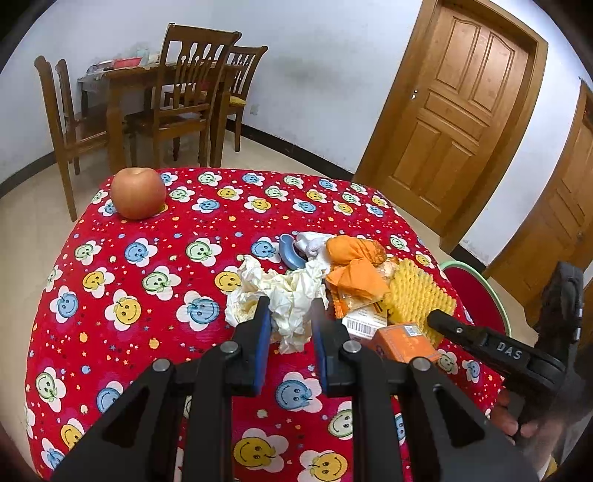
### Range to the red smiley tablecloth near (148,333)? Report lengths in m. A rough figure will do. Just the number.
0.15

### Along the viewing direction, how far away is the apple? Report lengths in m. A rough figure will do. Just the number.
0.22

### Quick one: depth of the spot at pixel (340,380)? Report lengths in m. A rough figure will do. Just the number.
0.06

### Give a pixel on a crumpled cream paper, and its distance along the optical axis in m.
(276,293), 0.12 metres

